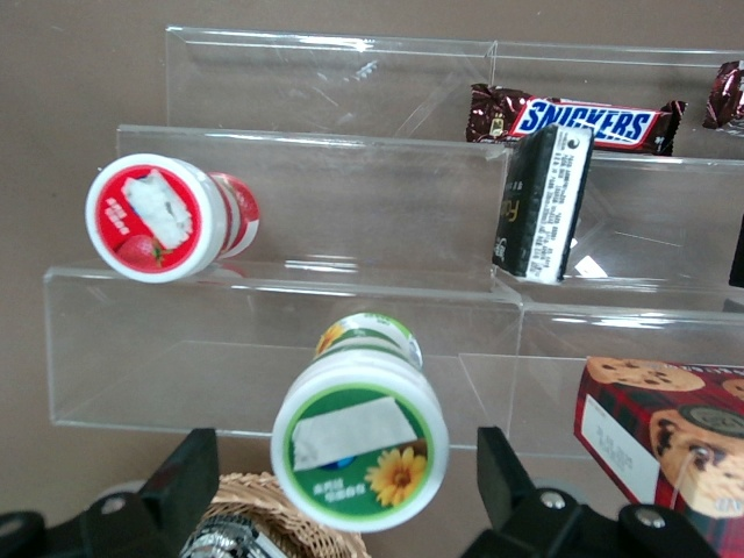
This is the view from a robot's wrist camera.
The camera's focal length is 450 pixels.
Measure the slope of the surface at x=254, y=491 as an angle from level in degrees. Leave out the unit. 78
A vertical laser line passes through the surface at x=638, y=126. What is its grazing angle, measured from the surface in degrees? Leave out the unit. 87
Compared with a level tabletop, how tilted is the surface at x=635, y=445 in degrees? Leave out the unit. 90
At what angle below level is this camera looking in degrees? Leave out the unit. 82
